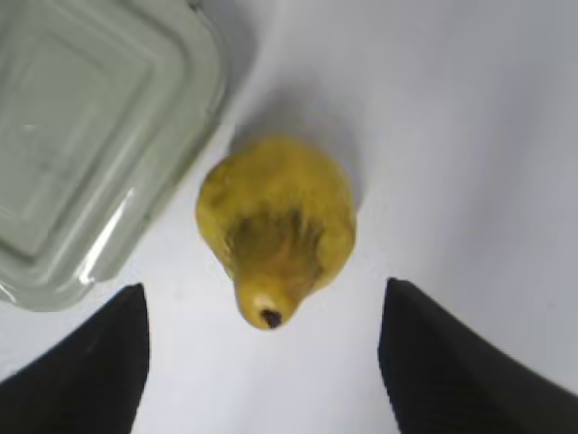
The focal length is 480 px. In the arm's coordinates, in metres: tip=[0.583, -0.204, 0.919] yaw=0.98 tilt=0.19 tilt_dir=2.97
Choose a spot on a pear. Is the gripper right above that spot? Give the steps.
Pear: at (282, 220)
Going straight down, the gripper lands at: (271, 258)
Gap right in the image: about 0.004 m
Gap up in the image: about 0.009 m
Image right, in the arm's axes = (cos(yaw), sin(yaw)) = (cos(0.98), sin(0.98)) = (0.557, 0.830)
Image up, in the arm's axes = (-sin(yaw), cos(yaw)) = (-0.830, 0.557)
Move = gap right * image right + gap up * image up = 0.004 * (0.557, 0.830) + 0.009 * (-0.830, 0.557) = (-0.005, 0.008) m
Target = tip + move = (0.583, -0.204) + (-0.005, 0.008) = (0.578, -0.196) m
Length of the move = sqrt((-0.005)^2 + 0.008^2) = 0.009 m
Lined up (within 0.02 m)? 0.009 < 0.02, so yes
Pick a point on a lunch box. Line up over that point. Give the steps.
Lunch box: at (61, 146)
Going straight down, the gripper lands at: (271, 258)
Gap right in the image: about -0.081 m
Gap up in the image: about 0.035 m
Image right, in the arm's axes = (cos(yaw), sin(yaw)) = (cos(0.98), sin(0.98)) = (0.557, 0.830)
Image up, in the arm's axes = (-sin(yaw), cos(yaw)) = (-0.830, 0.557)
Move = gap right * image right + gap up * image up = -0.081 * (0.557, 0.830) + 0.035 * (-0.830, 0.557) = (-0.074, -0.048) m
Target = tip + move = (0.583, -0.204) + (-0.074, -0.048) = (0.509, -0.252) m
Length of the move = sqrt((-0.074)^2 + (-0.048)^2) = 0.088 m
Lined up already (within 0.02 m)? 0.088 >= 0.02, so no
